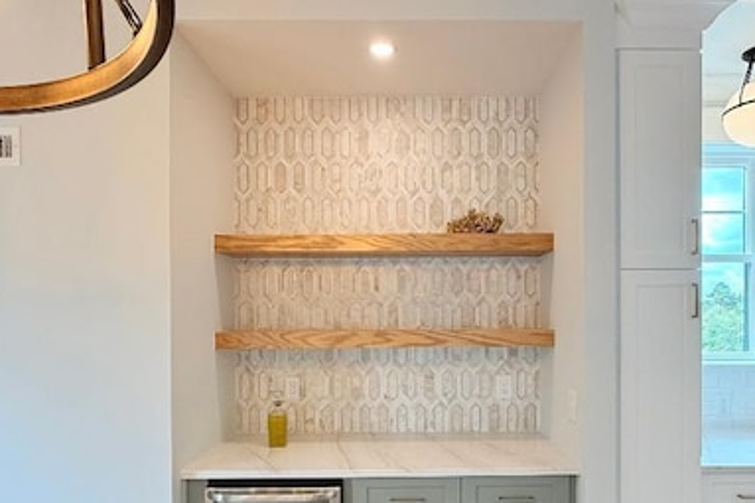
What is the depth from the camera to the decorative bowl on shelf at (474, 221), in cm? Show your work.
Edges: (447, 222), (503, 223)
Actual size across the line of sight ≈ 26.0 cm
Size in pixels = √((503 − 447)² + (223 − 222)²) = 56 px
Focal length ≈ 630 px
Depth = focal length × actual size / size in pixels = 630 × 26.0 / 56 = 292.5 cm
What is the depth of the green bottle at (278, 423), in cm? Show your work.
Edges: (277, 398), (277, 448)
Actual size across the line of sight ≈ 22.5 cm
Size in pixels = 448 − 398 = 50 px
Depth = focal length × actual size / size in pixels = 630 × 22.5 / 50 = 283.5 cm
